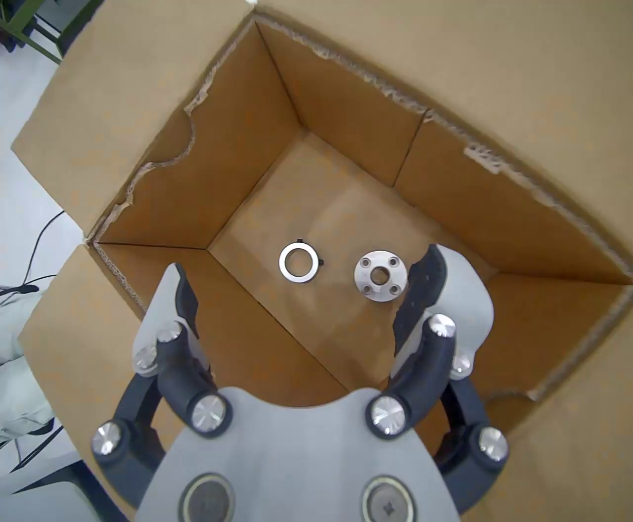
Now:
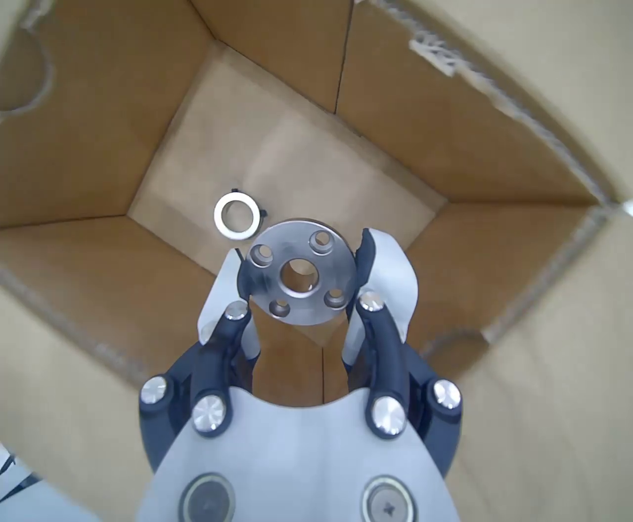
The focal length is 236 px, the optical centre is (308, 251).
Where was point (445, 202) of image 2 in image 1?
[495, 271]
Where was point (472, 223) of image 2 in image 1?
[519, 293]
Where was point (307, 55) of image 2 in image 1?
[377, 146]
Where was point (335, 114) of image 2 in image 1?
[392, 188]
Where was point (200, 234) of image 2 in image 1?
[263, 274]
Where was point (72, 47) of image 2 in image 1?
[210, 126]
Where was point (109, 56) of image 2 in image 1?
[231, 134]
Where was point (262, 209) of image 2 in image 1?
[320, 259]
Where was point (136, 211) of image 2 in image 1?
[215, 248]
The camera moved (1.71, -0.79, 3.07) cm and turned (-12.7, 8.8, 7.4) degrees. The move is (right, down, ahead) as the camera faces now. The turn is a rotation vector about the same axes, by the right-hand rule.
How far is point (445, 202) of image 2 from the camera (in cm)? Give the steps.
Match in image 1: (495, 271)
Lens distortion: too large to triangulate
Depth ≈ 24.2 cm
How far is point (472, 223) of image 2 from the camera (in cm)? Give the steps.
Match in image 1: (519, 293)
Lens distortion: too large to triangulate
Depth ≈ 18.1 cm
